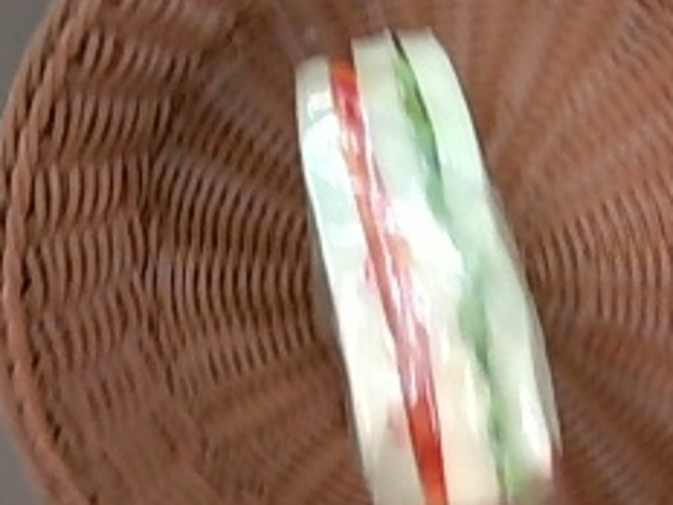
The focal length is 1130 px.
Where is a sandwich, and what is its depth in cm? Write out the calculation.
Location: (419, 291)
Edges: (329, 302), (516, 262)
Apparent size = sqrt((516 - 329)**2 + (302 - 262)**2) = 191 px
True size ~ 5.5 cm
Depth = focal length * true size / apparent size = 1130 * 5.5 / 191 = 32.5 cm
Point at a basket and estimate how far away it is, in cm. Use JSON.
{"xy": [158, 454], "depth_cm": 39.0}
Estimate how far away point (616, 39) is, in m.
0.369
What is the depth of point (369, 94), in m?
0.331
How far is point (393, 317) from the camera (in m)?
0.316
